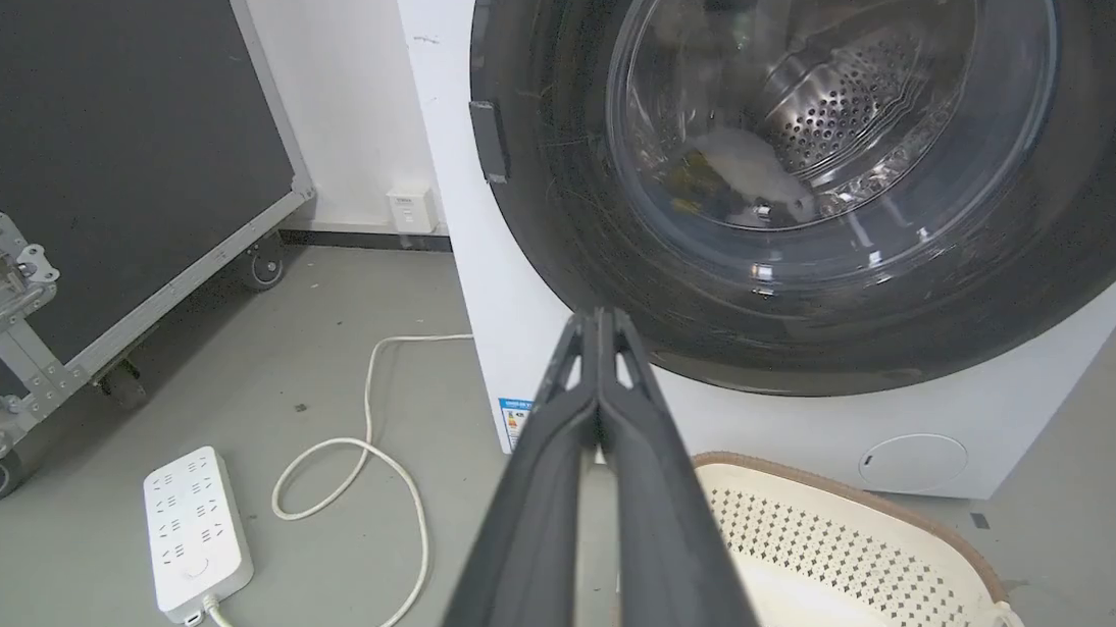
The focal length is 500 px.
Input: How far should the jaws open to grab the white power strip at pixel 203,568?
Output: 11.0cm
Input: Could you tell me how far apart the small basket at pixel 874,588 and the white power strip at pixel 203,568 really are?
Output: 75.8cm
